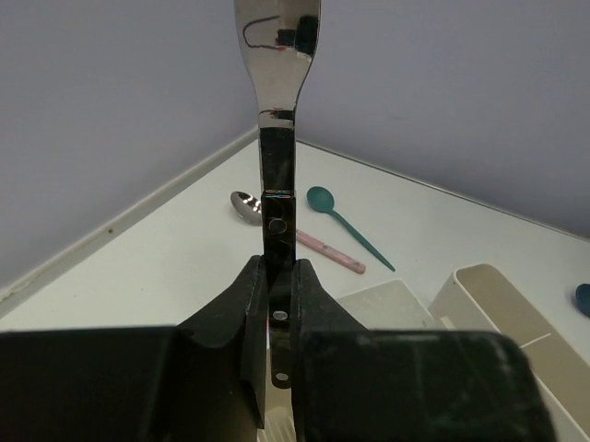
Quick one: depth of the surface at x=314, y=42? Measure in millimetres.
100 millimetres
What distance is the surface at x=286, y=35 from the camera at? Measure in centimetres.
9.8 centimetres
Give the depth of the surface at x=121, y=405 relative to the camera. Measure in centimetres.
3.2 centimetres
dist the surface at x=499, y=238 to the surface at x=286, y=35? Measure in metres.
0.516 metres
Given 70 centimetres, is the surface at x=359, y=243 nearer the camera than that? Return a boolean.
True
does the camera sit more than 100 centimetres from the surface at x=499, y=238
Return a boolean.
False
